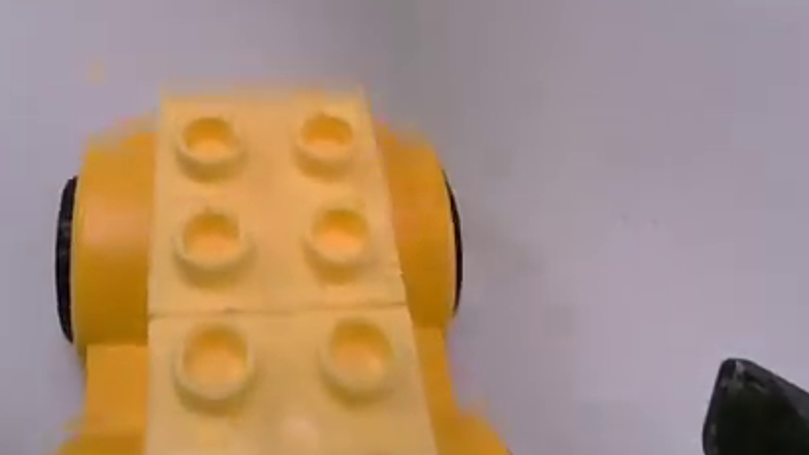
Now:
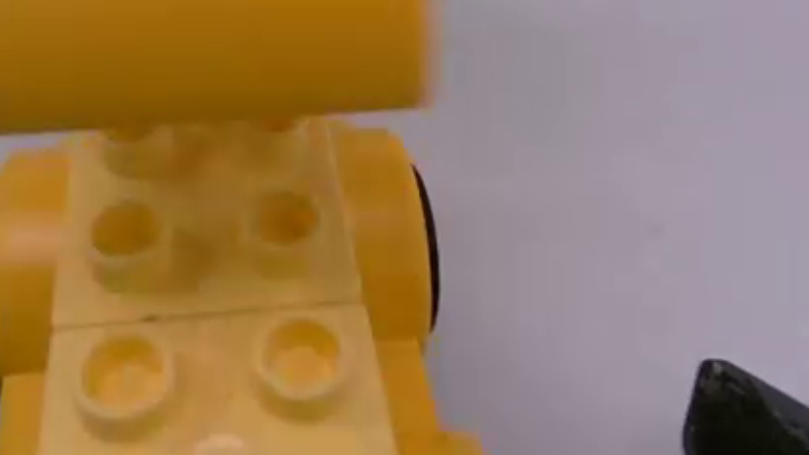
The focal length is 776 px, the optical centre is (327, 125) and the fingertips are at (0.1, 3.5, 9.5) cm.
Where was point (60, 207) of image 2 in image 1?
[147, 205]
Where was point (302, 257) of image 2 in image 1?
[356, 264]
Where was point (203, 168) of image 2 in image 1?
[272, 180]
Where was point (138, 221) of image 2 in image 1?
[218, 226]
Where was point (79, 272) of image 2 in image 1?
[169, 267]
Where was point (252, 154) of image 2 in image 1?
[313, 168]
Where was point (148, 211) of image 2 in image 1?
[226, 217]
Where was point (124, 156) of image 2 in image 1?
[204, 166]
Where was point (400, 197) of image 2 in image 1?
[432, 203]
